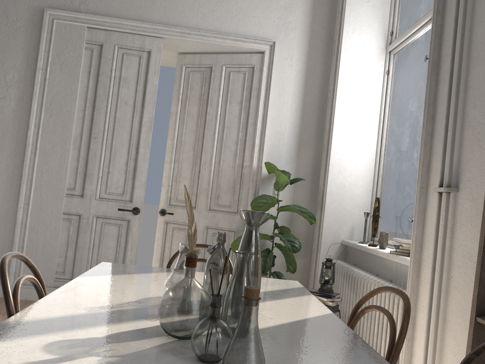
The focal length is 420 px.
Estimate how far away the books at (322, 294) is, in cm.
313.4
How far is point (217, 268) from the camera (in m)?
1.375
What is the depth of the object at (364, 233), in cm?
382.5
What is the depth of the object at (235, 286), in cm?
131.0
